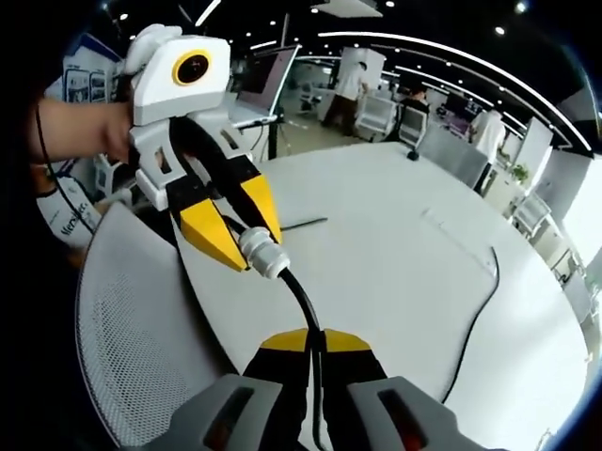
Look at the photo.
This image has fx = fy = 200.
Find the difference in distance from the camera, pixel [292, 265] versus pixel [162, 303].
Roughly 12.1 cm

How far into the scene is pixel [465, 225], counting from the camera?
Roughly 51.0 cm

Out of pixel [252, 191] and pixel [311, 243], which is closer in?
Pixel [252, 191]

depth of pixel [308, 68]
Roughly 383.8 cm

